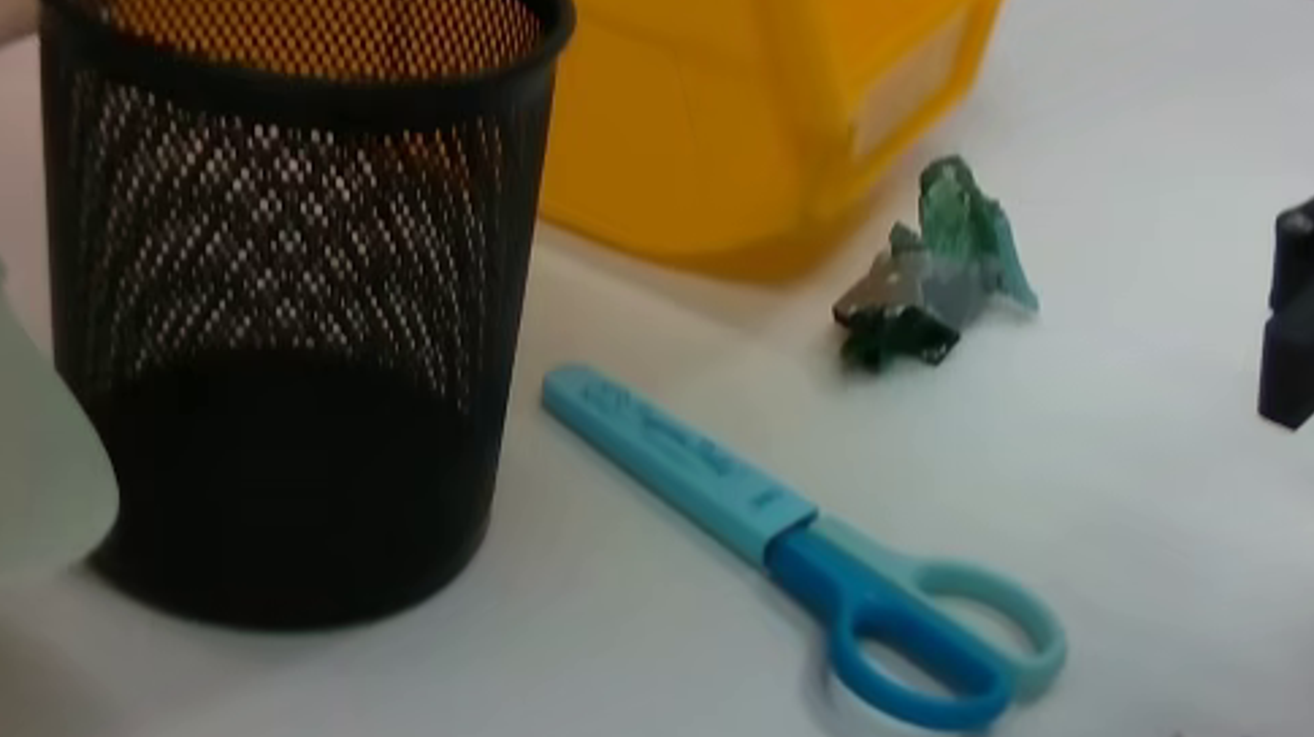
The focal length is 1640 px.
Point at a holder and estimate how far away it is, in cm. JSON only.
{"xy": [296, 269], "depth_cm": 25.0}
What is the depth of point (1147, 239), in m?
0.479
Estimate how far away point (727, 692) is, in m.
0.295
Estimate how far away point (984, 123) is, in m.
0.529
